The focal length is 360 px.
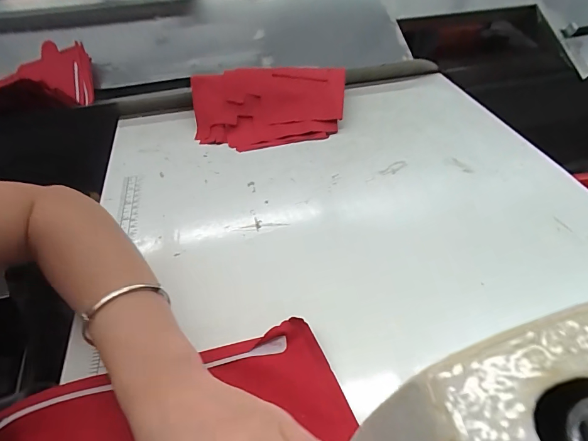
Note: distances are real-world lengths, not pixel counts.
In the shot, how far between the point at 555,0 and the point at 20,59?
123.4 centimetres

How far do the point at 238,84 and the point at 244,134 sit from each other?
2.83 inches

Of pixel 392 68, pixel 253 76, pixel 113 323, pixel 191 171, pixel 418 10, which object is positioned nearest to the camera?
pixel 113 323

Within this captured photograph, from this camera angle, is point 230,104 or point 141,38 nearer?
point 230,104

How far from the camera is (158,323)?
0.789ft

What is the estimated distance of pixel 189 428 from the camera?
189mm

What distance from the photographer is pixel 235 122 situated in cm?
51.2

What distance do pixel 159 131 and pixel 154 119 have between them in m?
0.043

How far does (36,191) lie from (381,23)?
3.429 feet

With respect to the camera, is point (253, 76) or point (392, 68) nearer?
point (253, 76)

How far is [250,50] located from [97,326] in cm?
64.4

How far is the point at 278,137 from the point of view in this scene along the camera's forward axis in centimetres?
50.0

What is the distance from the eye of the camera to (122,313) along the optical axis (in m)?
0.241

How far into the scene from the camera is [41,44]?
0.747 metres

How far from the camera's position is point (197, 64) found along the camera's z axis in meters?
0.749

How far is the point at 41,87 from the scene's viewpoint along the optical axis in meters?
0.503

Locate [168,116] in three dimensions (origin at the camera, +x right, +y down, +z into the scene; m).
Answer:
(-0.190, -0.158, 0.551)

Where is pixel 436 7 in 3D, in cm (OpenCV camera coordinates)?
(36.9, -55.3, 94.2)

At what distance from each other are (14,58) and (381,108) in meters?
0.773

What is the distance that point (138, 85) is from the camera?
2.274 feet

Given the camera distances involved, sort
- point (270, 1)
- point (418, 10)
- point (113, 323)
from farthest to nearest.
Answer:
point (418, 10)
point (270, 1)
point (113, 323)

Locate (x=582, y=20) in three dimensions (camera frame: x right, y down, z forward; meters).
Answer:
(0.715, -0.497, 0.902)

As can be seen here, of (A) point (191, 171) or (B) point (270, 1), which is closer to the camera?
(A) point (191, 171)
